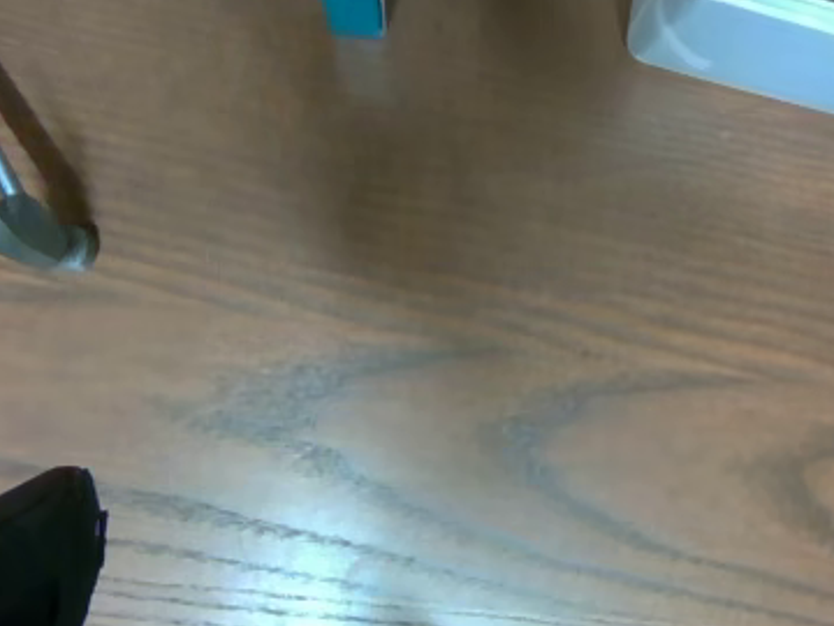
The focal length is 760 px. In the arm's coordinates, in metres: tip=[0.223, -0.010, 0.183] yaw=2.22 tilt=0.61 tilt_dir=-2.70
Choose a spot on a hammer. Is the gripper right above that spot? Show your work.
Hammer: pixel (10, 223)
Spot straight below the gripper: (432, 391)
Error right in the image: about -0.137 m
Error up in the image: about 0.055 m
Image right, in the arm's axes = (cos(yaw), sin(yaw)) = (cos(2.22), sin(2.22)) = (-0.605, 0.797)
Image up, in the arm's axes = (-sin(yaw), cos(yaw)) = (-0.797, -0.605)
Move = error right * image right + error up * image up = -0.137 * (-0.605, 0.797) + 0.055 * (-0.797, -0.605) = (0.039, -0.142) m
Goal = tip + move = (0.223, -0.010) + (0.039, -0.142) = (0.262, -0.152) m
Length of the move = sqrt(0.039^2 + (-0.142)^2) = 0.147 m
Lined up (within 0.02 m)? 0.147 >= 0.02, so no
